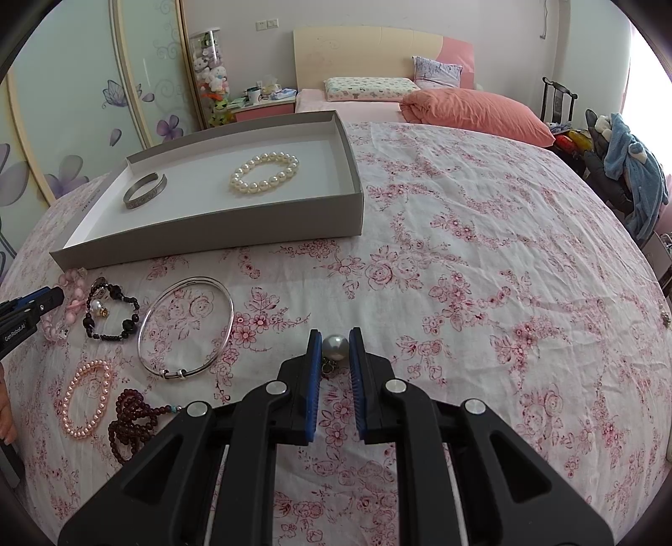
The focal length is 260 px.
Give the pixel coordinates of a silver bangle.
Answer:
[184, 328]

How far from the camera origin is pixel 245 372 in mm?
119

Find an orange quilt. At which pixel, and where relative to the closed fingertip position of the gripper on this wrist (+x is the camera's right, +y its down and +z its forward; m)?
(474,111), offset (0.582, -0.708, 0.685)

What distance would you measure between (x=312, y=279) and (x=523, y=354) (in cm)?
13.6

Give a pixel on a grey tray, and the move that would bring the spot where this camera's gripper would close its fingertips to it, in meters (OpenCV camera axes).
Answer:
(209,234), offset (-0.086, -0.062, 0.030)

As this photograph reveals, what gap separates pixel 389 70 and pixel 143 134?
181.5 cm

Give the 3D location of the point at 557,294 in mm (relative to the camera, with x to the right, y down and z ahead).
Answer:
(163, 16, 138)

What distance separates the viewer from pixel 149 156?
281 mm

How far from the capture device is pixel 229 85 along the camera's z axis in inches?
62.75

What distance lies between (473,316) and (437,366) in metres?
0.039

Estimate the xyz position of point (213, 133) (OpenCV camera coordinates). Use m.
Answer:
(-0.163, -0.185, 0.283)

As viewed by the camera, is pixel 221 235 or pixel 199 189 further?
pixel 199 189

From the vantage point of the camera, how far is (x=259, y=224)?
6.20 inches

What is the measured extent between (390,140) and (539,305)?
0.252m

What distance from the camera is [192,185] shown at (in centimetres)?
24.1

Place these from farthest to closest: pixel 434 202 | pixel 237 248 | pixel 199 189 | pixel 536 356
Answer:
pixel 199 189
pixel 434 202
pixel 237 248
pixel 536 356

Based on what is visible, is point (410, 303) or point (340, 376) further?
point (410, 303)

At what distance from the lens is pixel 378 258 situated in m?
0.164

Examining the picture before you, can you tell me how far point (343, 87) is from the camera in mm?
1382

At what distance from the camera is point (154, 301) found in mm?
147

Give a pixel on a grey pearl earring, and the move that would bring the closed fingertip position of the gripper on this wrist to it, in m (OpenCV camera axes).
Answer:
(334, 347), offset (-0.001, -0.002, -0.012)
